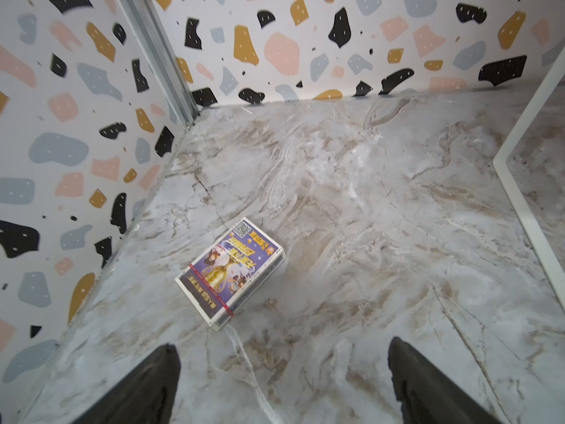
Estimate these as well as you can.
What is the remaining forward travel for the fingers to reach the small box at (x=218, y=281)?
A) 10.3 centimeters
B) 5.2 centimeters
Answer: A)
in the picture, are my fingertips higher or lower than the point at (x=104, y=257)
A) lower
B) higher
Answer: A)
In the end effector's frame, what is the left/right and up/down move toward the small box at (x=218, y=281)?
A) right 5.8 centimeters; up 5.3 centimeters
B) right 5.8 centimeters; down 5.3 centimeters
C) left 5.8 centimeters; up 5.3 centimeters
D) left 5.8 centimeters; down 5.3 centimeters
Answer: D)
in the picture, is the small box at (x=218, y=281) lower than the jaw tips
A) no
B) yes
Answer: A)
